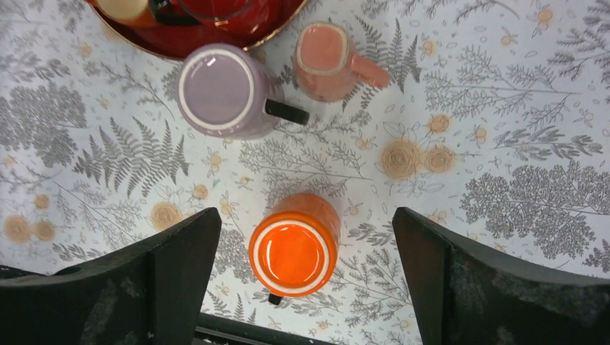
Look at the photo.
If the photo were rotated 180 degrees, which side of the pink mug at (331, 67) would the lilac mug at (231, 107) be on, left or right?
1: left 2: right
2
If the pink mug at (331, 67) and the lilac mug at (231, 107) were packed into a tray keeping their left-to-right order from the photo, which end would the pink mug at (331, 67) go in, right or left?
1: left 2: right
2
